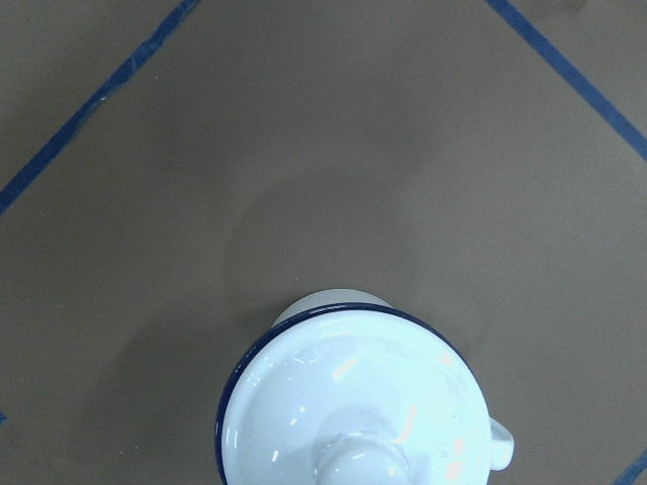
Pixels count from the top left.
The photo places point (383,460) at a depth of 17 centimetres.
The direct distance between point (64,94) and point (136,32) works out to 6 centimetres.
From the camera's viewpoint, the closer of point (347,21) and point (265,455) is point (265,455).
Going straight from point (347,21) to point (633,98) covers 18 centimetres.
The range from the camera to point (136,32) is 28 centimetres.
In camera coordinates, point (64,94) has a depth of 28 centimetres.
